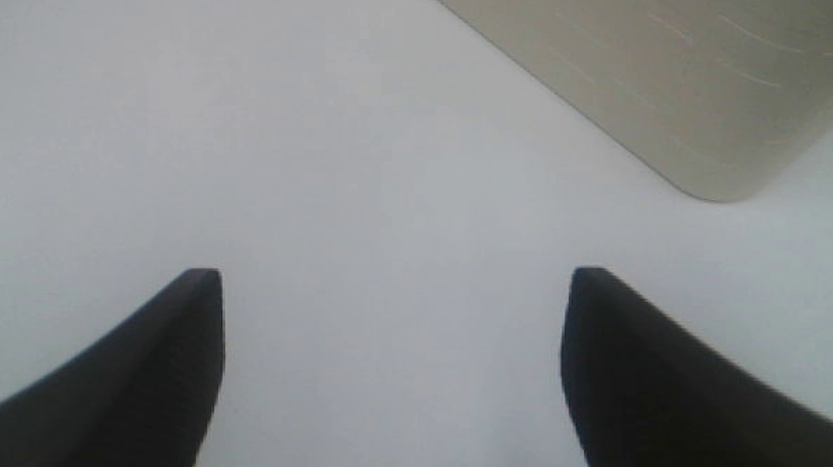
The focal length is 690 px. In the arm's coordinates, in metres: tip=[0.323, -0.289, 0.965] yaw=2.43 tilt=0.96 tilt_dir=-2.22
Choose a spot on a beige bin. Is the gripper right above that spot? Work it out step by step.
Beige bin: at (615, 10)
Where the gripper would land: below the picture
Error right in the picture ~ 0.109 m
Error up in the picture ~ 0.218 m
Picture right, in the arm's axes = (cos(yaw), sin(yaw)) = (cos(2.43), sin(2.43)) = (-0.757, 0.653)
Picture up, in the arm's axes = (-sin(yaw), cos(yaw)) = (-0.653, -0.757)
Move = error right * picture right + error up * picture up = 0.109 * (-0.757, 0.653) + 0.218 * (-0.653, -0.757) = (-0.225, -0.094) m
Goal = tip + move = (0.323, -0.289) + (-0.225, -0.094) = (0.098, -0.383) m
Distance to move = sqrt((-0.225)**2 + (-0.094)**2) = 0.244 m
Lined up (within 0.02 m)? 0.244 >= 0.02, so no
